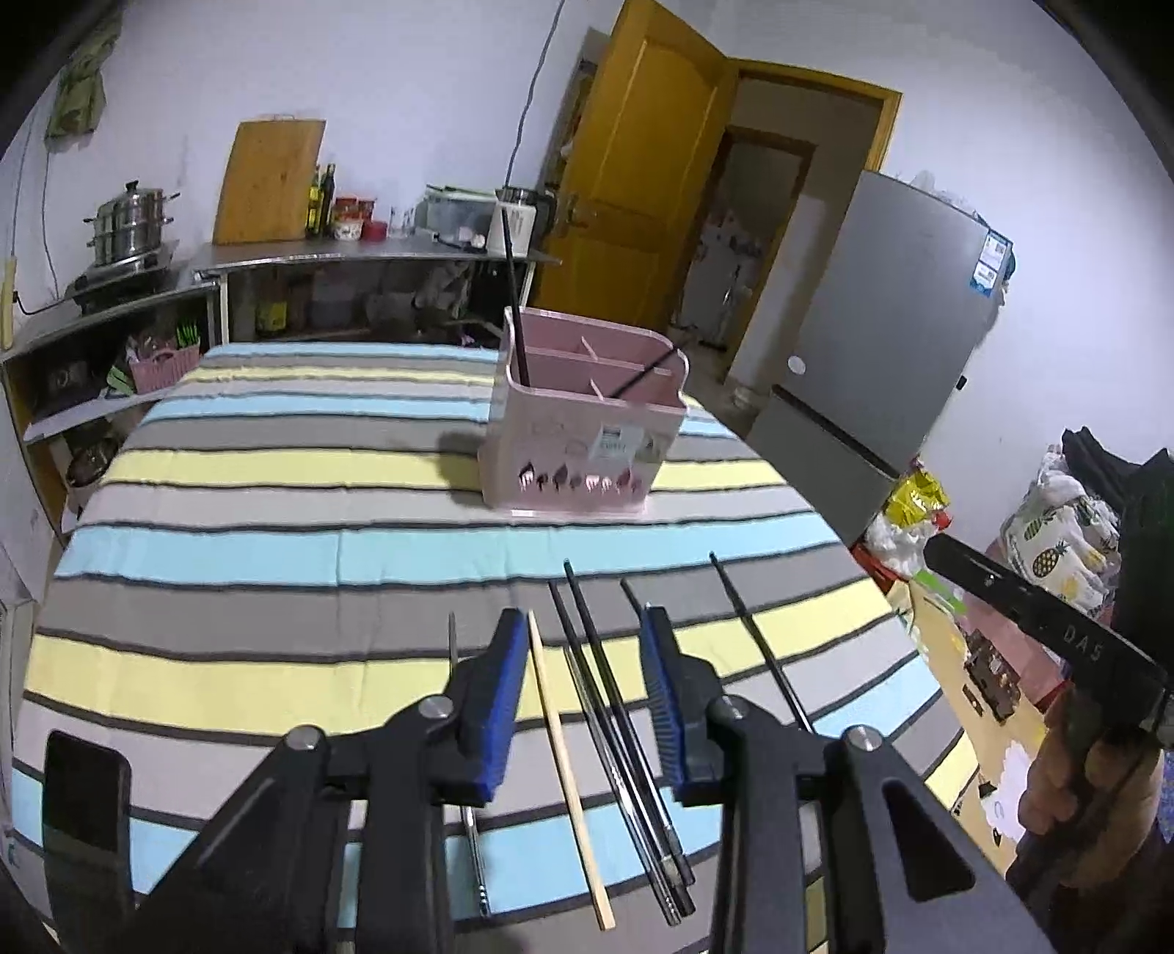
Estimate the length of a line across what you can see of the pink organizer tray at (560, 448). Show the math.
Actual size ≈ 17.1 cm
Edges: (566, 513), (603, 321)
Size in pixels = sqrt((603 - 566)^2 + (513 - 321)^2) = 196 px
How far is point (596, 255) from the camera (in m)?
1.64
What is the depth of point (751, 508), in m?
0.45
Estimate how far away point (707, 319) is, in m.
3.90
